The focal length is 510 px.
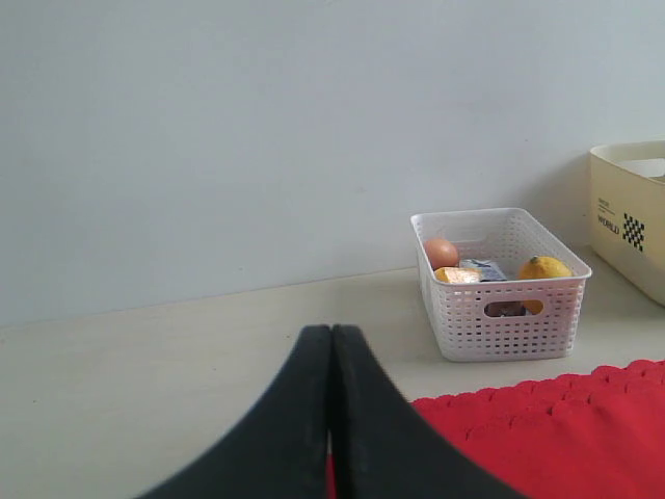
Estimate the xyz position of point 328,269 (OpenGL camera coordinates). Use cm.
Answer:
(-0.2, -5.4, -63.9)

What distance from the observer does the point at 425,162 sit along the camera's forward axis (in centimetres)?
60.3

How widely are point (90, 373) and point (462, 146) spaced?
0.467 meters

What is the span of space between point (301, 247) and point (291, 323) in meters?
0.108

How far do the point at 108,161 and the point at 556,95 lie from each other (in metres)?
0.508

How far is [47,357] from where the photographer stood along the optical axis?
1.786 feet

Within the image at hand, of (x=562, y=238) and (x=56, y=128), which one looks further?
(x=562, y=238)

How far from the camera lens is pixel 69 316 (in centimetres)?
61.9

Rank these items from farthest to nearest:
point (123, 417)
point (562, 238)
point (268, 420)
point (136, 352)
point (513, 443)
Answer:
point (562, 238) > point (136, 352) > point (123, 417) > point (513, 443) > point (268, 420)

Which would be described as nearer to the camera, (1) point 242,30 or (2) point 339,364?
(2) point 339,364

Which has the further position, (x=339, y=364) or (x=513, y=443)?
(x=513, y=443)

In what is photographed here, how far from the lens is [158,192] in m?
0.577

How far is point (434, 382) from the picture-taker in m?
0.434

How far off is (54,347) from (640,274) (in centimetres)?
63.0

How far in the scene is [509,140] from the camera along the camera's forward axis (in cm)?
60.6

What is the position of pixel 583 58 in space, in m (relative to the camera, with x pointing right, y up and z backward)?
(0.284, 0.189, -0.581)

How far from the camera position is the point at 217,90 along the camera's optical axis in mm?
545

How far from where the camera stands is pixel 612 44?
0.579 metres

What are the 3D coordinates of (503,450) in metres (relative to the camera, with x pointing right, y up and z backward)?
(0.114, -0.147, -0.340)

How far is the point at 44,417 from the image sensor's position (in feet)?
1.475

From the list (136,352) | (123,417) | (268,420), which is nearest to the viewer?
(268,420)

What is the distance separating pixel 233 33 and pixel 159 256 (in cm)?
26.5

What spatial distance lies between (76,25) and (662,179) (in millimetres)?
681
